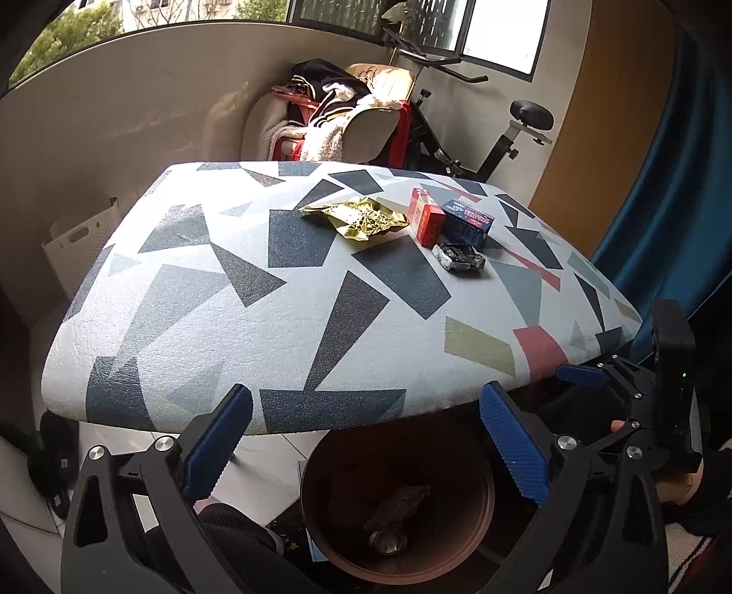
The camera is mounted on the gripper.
Q1. Can you see the patterned table?
A1. Yes

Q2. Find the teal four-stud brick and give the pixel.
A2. No teal four-stud brick in this image

Q3. Find the blue box. Give the pixel, then the depth in cm.
A3. <468, 222>, 39.8 cm

Q4. Where in the image do you see the red box, and how far from the camera (in cm)?
A4. <426, 219>, 37.0 cm

